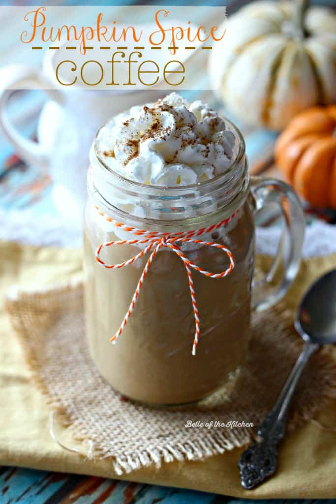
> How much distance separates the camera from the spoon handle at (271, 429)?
approx. 47.1 centimeters
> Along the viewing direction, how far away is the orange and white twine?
approx. 42.4 centimeters
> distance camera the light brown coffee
approx. 44.5 centimeters
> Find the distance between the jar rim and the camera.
approx. 41.3 centimeters
